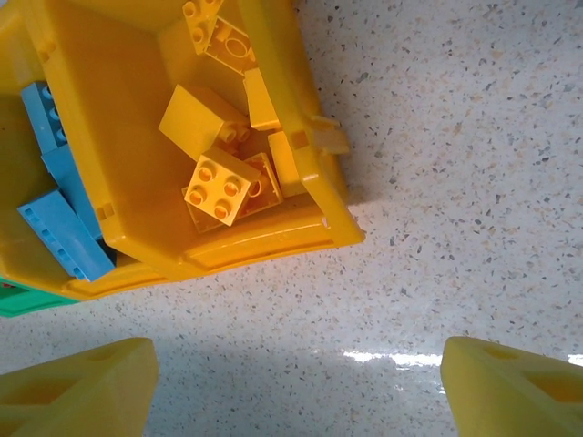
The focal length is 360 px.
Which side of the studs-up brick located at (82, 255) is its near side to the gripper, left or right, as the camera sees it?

right

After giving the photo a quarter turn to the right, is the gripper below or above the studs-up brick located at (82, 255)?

below

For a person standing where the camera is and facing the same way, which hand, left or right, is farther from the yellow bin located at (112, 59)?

right

